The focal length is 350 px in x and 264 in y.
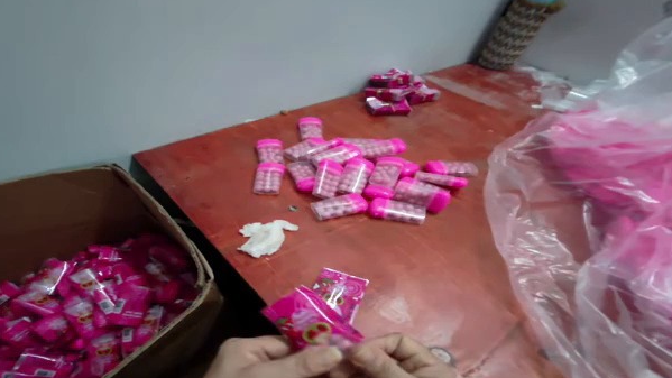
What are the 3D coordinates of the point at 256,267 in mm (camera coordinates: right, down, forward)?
(-90, 117, 372)

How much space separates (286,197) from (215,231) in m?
0.116

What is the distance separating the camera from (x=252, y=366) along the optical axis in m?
0.203

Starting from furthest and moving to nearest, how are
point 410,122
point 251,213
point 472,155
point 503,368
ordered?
point 410,122 → point 472,155 → point 251,213 → point 503,368

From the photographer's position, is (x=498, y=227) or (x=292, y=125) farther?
(x=292, y=125)

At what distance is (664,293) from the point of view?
0.344 m

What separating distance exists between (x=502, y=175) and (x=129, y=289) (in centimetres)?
58.5

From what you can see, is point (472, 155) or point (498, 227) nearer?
point (498, 227)

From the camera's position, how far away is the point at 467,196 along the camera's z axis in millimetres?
520

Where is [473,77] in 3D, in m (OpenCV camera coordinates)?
(0.291, -0.313, 0.858)

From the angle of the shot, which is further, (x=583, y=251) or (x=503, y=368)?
(x=583, y=251)

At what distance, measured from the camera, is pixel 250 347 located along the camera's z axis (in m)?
0.226

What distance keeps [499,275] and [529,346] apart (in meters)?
0.100

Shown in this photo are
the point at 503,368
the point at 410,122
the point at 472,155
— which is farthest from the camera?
the point at 410,122

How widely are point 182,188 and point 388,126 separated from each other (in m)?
0.383

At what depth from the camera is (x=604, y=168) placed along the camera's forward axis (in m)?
0.534

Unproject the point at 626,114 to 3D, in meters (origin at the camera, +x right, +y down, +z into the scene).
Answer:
(0.406, -0.133, 0.573)

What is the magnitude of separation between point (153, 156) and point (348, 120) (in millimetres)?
339

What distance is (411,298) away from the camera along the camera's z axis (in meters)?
0.366

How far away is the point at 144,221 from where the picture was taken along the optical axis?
1.972 feet

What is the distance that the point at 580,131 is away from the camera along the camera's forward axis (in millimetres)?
557

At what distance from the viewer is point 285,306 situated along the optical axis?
23.5 centimetres

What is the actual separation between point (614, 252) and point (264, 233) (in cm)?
38.9
